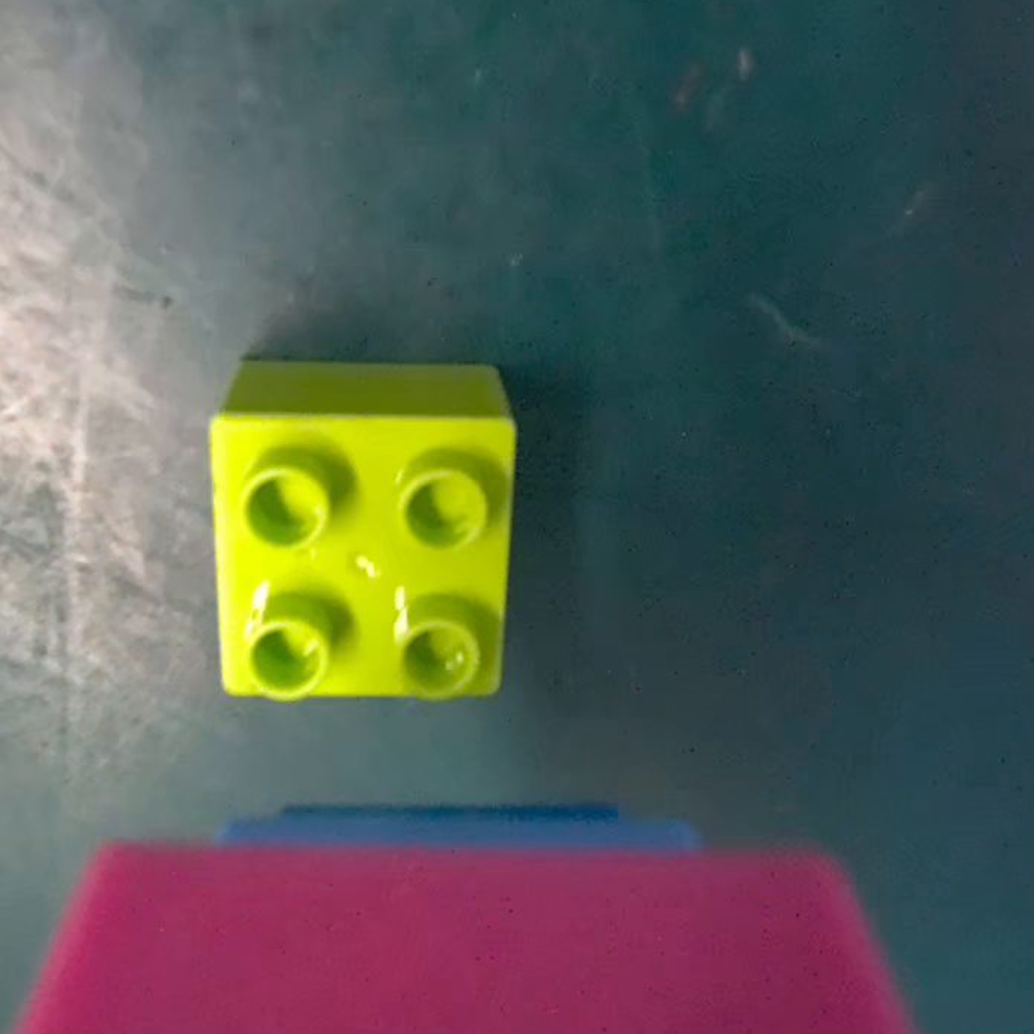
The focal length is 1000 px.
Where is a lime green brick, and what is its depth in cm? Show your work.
Location: (363, 461)
Edges: (216, 530), (508, 530)
Apparent size = 508 - 216 = 292 px
Physical size ≈ 3.1 cm
Distance = focal length * physical size / apparent size = 1000 * 3.1 / 292 = 10.6 cm
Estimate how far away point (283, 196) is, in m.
0.114
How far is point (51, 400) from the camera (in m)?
0.121
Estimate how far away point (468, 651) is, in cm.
10.9
